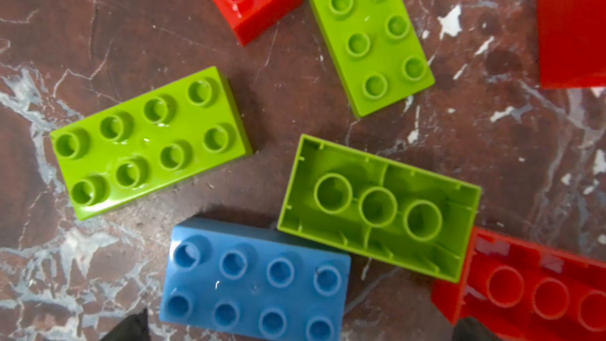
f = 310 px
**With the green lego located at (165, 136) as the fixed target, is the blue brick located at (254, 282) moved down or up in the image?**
Up

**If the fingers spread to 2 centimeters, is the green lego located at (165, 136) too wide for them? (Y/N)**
Y

